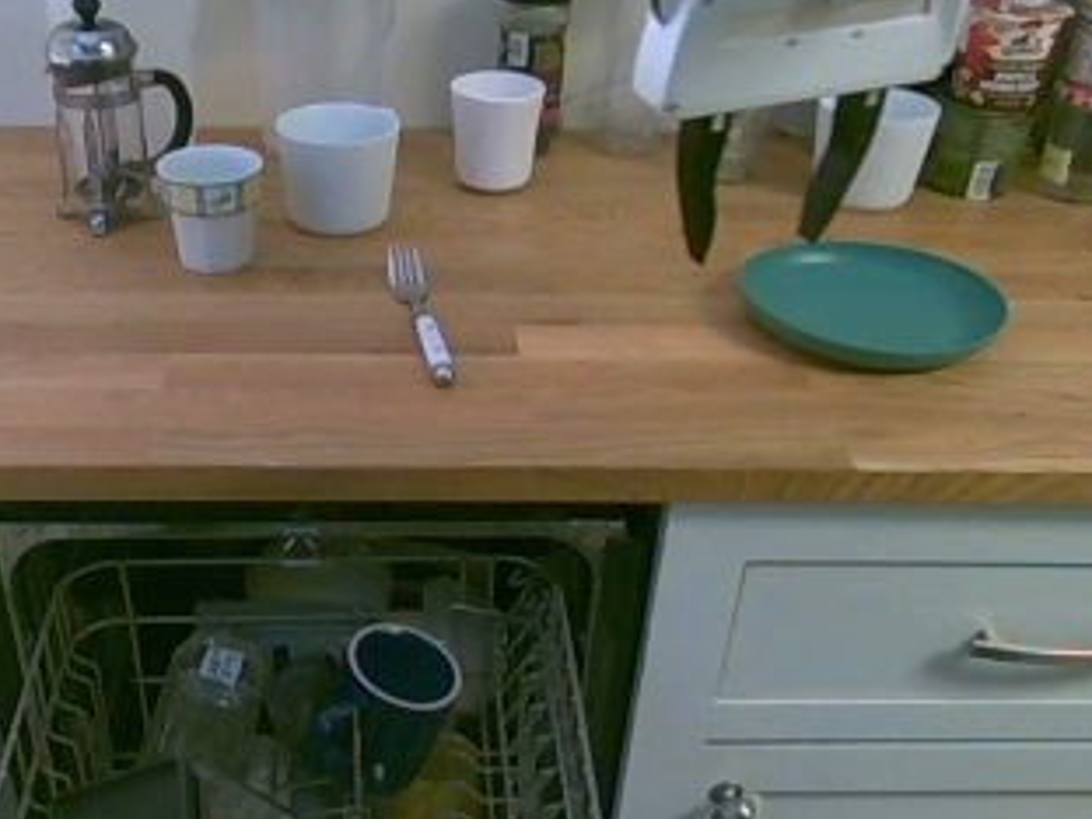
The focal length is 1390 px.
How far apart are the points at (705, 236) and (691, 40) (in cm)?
12.8
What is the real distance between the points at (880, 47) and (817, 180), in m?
0.092
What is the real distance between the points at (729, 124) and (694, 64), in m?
0.054
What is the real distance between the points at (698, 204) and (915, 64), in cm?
14.1
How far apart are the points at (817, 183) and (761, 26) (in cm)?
14.0
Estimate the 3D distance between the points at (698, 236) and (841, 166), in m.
0.096
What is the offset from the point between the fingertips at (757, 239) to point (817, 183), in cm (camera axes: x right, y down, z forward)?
3.5, -3.3, -0.4
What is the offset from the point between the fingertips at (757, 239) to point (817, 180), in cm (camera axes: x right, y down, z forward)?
3.5, -3.5, -0.5
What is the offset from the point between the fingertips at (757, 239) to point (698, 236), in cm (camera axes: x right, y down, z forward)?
-4.4, 0.5, -2.8
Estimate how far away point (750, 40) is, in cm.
74.6
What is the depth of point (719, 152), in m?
0.794
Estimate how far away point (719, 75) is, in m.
0.752
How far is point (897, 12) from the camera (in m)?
0.772
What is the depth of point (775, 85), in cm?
77.0
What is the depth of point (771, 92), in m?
0.773
